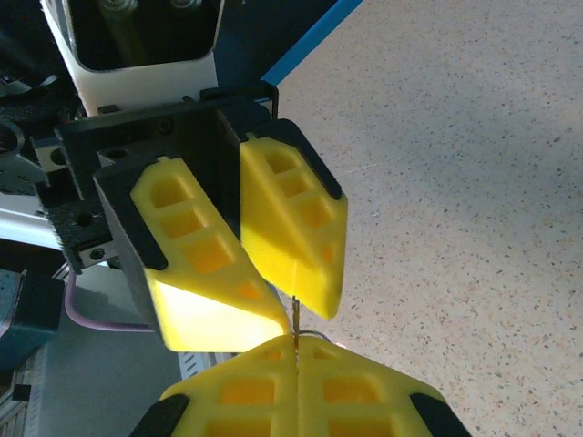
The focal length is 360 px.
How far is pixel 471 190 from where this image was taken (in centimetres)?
32.4

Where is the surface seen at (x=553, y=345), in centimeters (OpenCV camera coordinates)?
(18.0, 8.5, 24.3)

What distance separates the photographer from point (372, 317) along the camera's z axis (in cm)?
32.9

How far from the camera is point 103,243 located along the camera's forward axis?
142 millimetres

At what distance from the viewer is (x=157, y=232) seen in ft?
0.32

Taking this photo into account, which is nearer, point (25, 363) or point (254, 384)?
point (254, 384)

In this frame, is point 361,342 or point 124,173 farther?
point 361,342

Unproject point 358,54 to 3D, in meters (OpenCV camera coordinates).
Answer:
(0.094, -0.240, 0.506)

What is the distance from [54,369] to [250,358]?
739mm

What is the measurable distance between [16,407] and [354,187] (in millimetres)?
724

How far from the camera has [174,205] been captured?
10.3cm

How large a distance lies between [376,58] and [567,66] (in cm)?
22.4

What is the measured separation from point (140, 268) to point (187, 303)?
0.050ft

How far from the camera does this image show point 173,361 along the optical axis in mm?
463

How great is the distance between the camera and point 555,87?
317 millimetres

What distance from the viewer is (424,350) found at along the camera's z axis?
29.1 centimetres

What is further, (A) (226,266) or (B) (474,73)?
(B) (474,73)

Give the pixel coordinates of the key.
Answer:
[297, 313]
